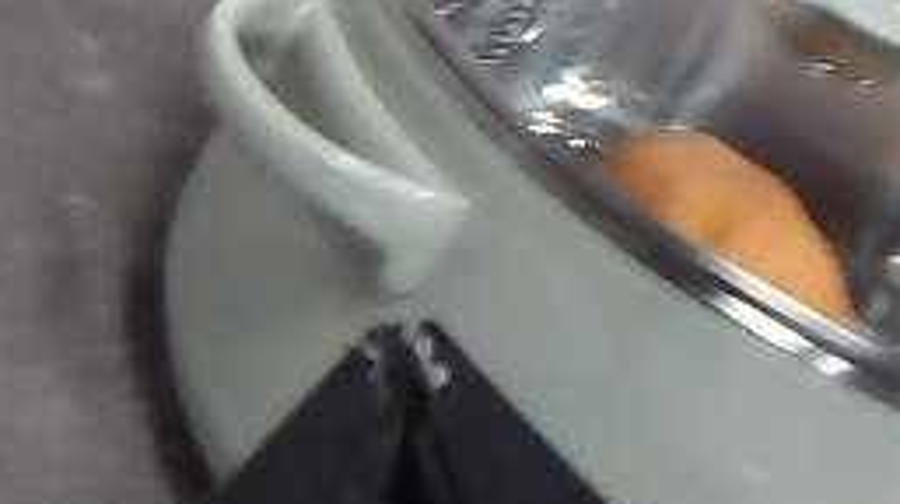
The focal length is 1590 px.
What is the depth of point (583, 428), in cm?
29.5
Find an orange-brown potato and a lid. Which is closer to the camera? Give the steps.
Orange-brown potato: at (723, 201), depth ~ 39.0 cm
Lid: at (880, 260), depth ~ 43.7 cm
Depths: 39.0 < 43.7
Answer: orange-brown potato
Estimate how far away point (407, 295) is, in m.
0.311
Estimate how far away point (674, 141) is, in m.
0.415
